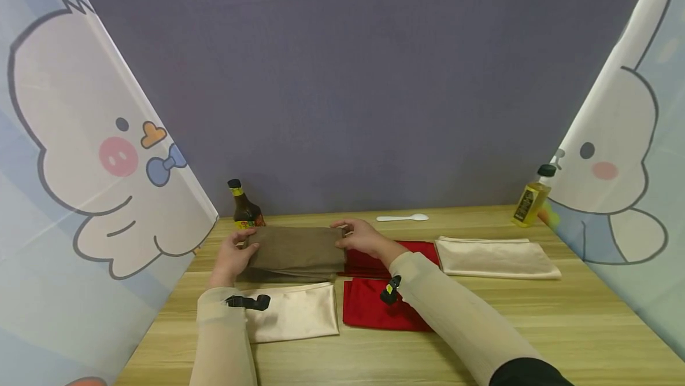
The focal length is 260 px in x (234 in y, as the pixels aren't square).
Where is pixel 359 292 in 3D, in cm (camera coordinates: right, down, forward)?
(3.9, 25.1, 58.9)

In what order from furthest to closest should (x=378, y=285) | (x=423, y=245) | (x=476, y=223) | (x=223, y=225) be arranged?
(x=223, y=225)
(x=476, y=223)
(x=423, y=245)
(x=378, y=285)

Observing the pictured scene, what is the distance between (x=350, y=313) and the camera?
21.75 inches

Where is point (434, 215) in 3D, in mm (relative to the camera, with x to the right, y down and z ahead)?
(284, 78, 812)

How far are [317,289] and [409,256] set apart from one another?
0.237m

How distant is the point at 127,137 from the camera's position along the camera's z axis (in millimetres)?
537

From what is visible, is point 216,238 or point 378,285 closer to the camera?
point 378,285

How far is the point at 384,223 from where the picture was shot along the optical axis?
2.537ft

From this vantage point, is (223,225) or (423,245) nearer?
(423,245)

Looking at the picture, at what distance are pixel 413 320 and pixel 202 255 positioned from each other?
586 millimetres

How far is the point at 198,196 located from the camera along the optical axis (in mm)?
765

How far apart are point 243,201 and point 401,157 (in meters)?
0.514

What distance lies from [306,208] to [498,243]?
1.878 feet

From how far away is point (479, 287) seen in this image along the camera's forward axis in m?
0.571

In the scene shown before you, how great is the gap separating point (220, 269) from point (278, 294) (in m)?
0.159

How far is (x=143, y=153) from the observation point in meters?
0.569

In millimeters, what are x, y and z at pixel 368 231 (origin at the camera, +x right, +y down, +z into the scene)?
(57, 94, 575)

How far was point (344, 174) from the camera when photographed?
86.2 cm

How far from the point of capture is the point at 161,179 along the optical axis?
620 millimetres

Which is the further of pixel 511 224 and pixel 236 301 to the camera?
pixel 511 224

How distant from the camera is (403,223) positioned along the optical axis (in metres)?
0.773

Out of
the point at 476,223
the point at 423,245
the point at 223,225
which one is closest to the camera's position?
the point at 423,245

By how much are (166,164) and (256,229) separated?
28.5cm
